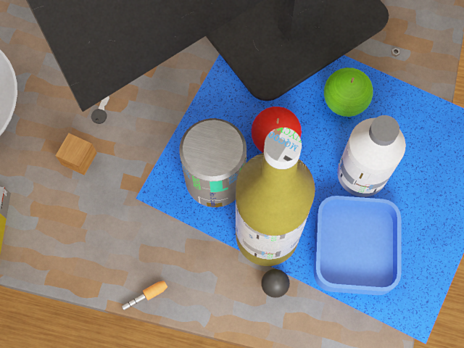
Find the distance between the plug at [147, 293] and the key at [100, 112].
A. 1123 millimetres B. 405 millimetres C. 243 millimetres D. 675 millimetres
C

500 millimetres: is the key at [100, 112] farther than that from the camera?
A. No B. Yes
B

Depth to the plug at [147, 293], please.
A. 2007 millimetres B. 1293 millimetres C. 833 millimetres
C

